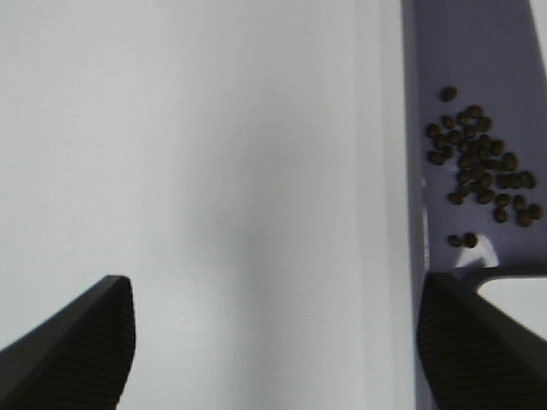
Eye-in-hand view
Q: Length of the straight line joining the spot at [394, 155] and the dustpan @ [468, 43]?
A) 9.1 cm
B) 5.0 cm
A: A) 9.1 cm
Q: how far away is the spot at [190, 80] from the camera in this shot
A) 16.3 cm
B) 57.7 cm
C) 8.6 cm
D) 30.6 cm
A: D) 30.6 cm
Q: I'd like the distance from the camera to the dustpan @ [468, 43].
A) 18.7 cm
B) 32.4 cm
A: B) 32.4 cm
